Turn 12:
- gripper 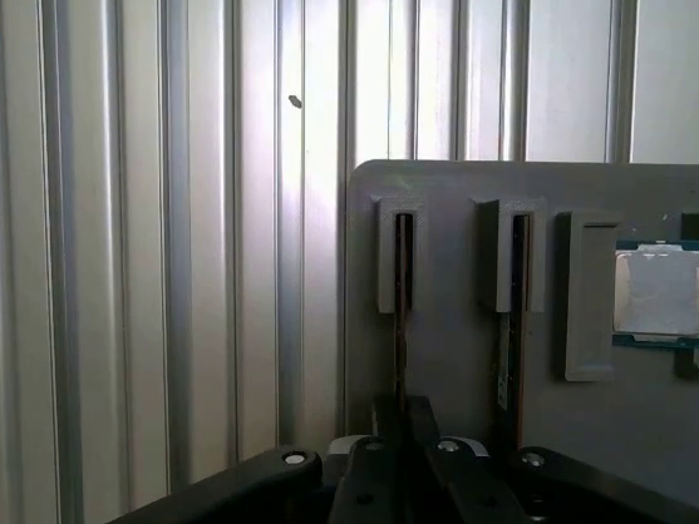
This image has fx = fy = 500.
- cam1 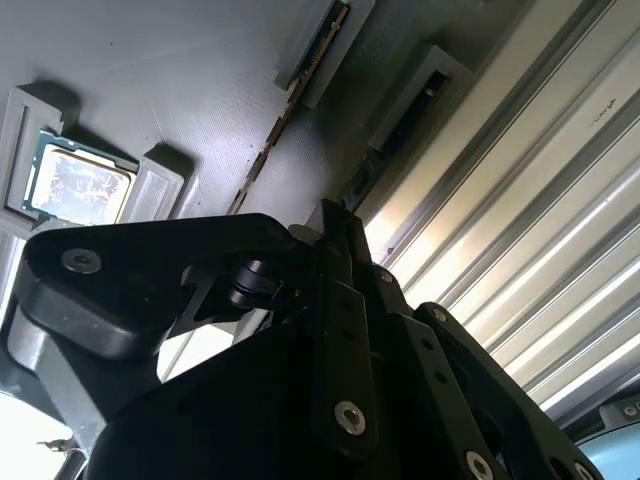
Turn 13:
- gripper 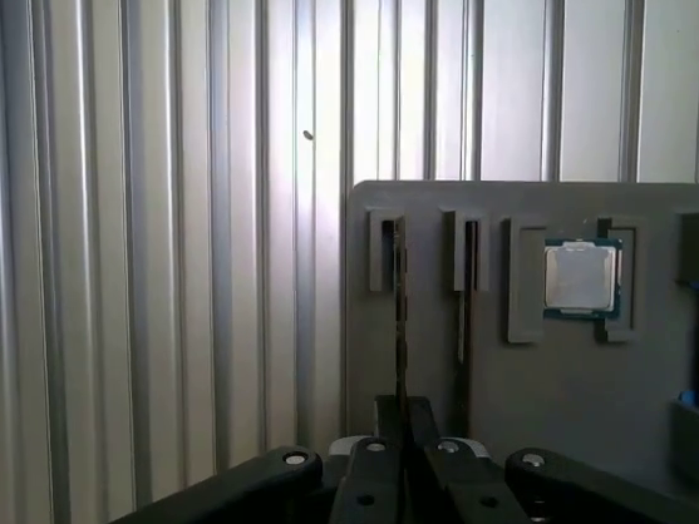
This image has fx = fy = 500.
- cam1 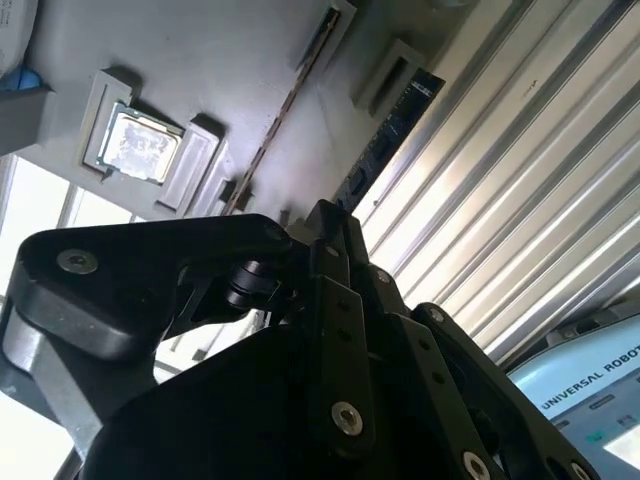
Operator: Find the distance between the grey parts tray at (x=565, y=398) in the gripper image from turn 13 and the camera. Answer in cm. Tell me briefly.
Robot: I'd estimate 23.6 centimeters.
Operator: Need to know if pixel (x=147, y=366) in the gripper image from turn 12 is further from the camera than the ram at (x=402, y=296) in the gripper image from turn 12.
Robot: yes
